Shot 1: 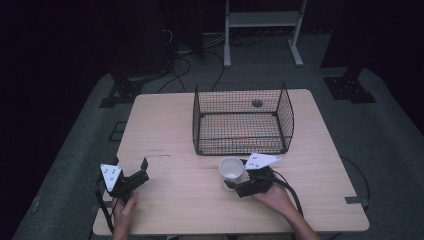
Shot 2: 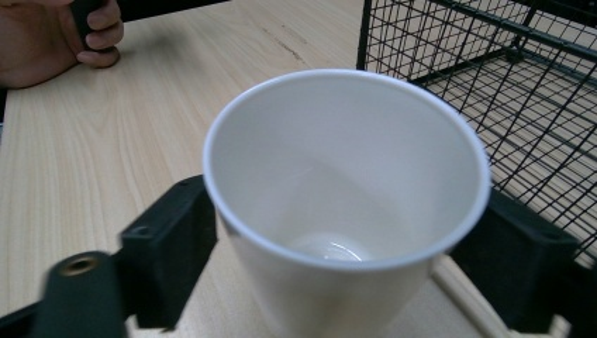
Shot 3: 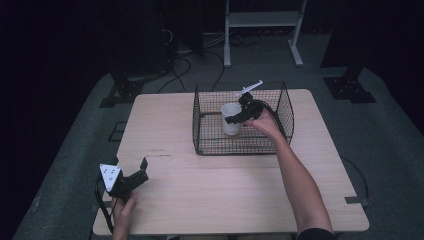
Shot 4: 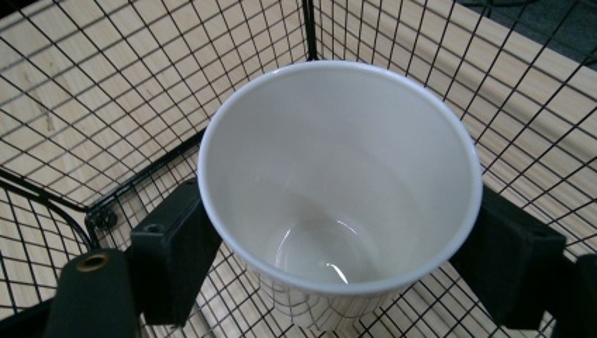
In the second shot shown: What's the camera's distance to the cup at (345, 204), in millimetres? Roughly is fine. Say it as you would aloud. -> one hundred thirty-four millimetres
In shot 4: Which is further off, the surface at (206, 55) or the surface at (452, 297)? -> the surface at (206, 55)
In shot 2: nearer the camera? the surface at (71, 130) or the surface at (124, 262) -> the surface at (124, 262)
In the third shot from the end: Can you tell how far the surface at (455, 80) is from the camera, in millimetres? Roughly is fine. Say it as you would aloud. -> two hundred eighty-six millimetres
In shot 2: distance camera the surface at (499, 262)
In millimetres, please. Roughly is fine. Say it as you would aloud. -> sixty-nine millimetres
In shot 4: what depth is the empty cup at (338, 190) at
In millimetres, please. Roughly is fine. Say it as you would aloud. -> one hundred thirty-one millimetres
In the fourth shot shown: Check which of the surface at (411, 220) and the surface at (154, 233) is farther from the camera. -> the surface at (411, 220)
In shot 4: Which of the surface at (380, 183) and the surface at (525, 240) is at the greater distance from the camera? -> the surface at (380, 183)
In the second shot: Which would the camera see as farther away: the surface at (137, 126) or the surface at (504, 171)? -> the surface at (137, 126)
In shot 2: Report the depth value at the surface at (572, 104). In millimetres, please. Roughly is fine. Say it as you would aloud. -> two hundred sixty-two millimetres
